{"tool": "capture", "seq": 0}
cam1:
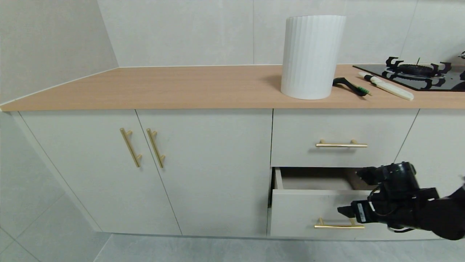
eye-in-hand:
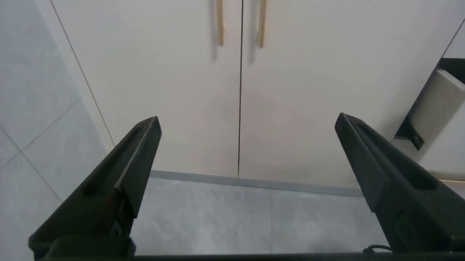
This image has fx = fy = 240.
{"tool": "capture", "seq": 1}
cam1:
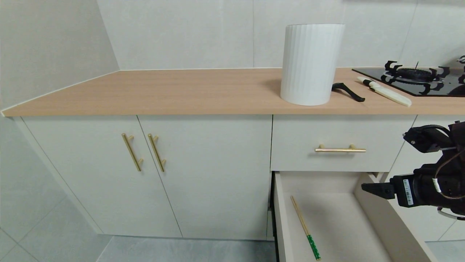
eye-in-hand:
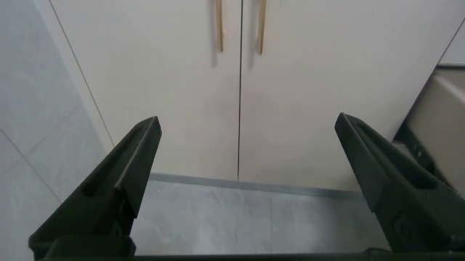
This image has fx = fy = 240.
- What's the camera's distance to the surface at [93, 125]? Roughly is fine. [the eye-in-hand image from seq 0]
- 64 centimeters
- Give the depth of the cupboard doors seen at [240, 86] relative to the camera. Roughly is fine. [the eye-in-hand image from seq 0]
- 54 centimeters
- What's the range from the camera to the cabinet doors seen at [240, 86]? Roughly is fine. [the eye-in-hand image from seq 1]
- 54 centimeters
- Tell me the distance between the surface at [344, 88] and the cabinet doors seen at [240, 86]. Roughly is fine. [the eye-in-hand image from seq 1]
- 23 centimeters
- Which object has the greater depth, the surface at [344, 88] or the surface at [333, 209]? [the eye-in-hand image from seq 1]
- the surface at [333, 209]
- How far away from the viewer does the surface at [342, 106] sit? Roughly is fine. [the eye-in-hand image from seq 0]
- 56 centimeters
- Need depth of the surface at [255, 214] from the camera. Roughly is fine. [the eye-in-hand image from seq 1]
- 79 centimeters
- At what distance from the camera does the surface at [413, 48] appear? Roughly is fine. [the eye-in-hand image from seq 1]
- 46 centimeters
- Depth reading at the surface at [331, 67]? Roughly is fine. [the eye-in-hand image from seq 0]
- 50 centimeters
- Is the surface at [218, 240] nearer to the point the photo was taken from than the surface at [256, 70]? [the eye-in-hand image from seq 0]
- no
